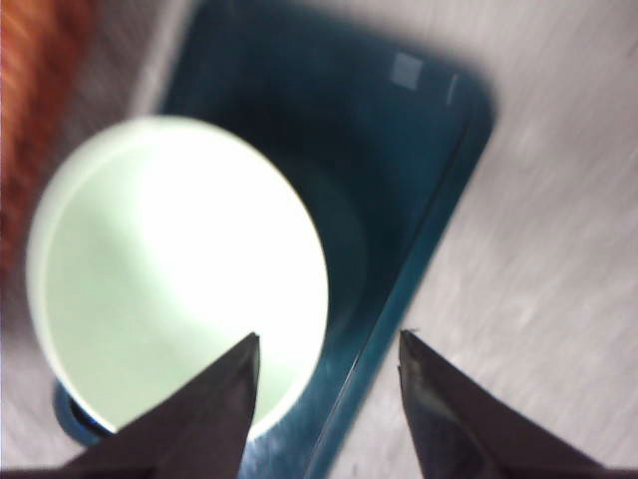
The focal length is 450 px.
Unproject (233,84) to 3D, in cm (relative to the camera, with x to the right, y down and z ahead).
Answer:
(-4.9, -8.0, 23.4)

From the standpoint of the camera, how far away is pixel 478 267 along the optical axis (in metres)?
0.22

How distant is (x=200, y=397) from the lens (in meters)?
0.09

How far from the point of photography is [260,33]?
0.23 meters

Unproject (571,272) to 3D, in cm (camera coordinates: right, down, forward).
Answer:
(11.3, 1.6, 21.0)

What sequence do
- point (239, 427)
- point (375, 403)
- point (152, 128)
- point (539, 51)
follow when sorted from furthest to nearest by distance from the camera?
1. point (375, 403)
2. point (539, 51)
3. point (152, 128)
4. point (239, 427)

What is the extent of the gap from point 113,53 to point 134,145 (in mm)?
99

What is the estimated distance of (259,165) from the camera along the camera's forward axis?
0.18 meters

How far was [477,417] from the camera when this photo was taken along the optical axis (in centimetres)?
8.0

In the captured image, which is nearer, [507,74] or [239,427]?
[239,427]

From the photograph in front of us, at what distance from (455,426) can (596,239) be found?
6.46 inches

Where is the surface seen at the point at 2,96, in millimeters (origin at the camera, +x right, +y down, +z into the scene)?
(-137, -60, 190)

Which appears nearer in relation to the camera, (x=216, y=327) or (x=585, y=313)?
(x=585, y=313)

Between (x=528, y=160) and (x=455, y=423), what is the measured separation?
163mm

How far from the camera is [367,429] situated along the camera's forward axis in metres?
0.23

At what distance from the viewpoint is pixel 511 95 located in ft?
0.69

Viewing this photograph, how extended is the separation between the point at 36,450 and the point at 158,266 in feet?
0.51

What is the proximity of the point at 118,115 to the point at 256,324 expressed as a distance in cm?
13.9

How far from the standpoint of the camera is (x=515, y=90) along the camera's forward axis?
21.0 cm

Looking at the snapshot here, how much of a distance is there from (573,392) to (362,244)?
121 millimetres

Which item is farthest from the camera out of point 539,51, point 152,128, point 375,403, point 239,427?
point 375,403

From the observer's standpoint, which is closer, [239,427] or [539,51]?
[239,427]

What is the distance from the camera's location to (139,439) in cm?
7.5
